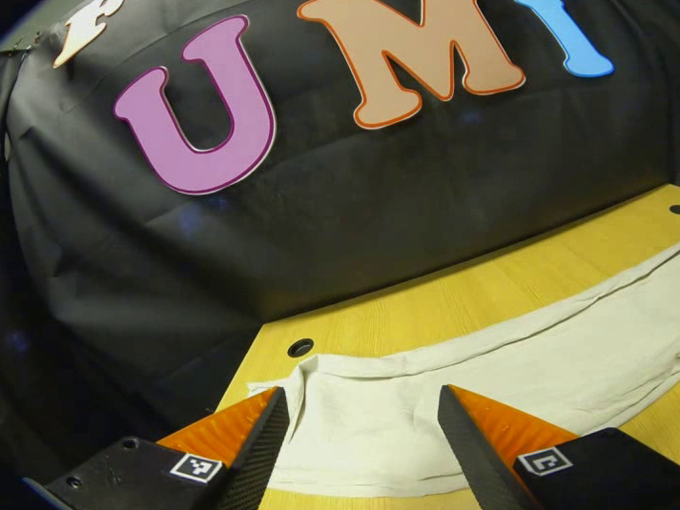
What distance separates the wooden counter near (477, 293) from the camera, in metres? Around 0.463 m.
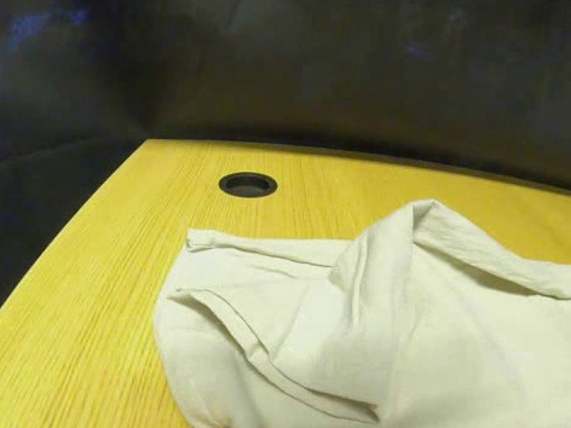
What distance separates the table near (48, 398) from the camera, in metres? Around 0.130 m.
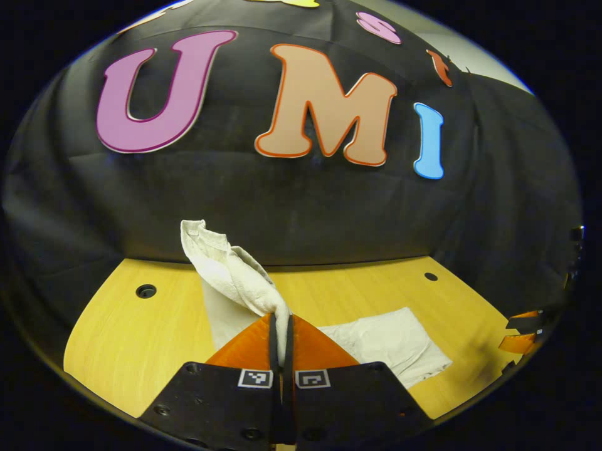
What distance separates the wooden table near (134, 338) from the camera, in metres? Around 0.207 m.
